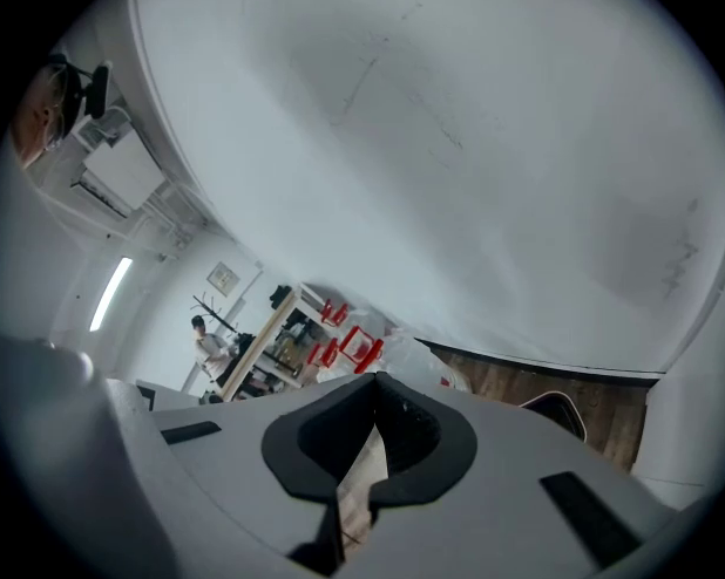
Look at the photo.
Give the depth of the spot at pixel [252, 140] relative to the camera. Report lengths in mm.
344 mm
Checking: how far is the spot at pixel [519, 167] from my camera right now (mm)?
128 mm
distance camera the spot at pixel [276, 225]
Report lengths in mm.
769 mm
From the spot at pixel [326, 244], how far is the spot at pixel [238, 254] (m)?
3.345 m
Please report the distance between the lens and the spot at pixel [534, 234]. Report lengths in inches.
6.8 in
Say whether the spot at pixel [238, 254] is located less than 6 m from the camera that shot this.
Yep
